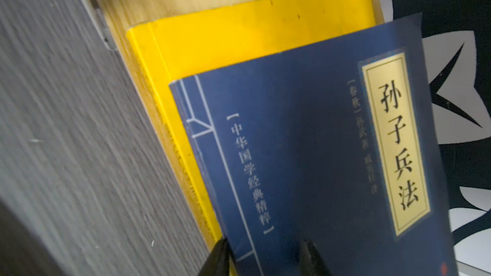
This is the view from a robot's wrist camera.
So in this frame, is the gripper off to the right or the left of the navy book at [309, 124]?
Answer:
left
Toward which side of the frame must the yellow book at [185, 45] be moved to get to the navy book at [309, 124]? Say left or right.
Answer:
right
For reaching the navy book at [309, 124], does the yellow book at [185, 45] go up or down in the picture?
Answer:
down
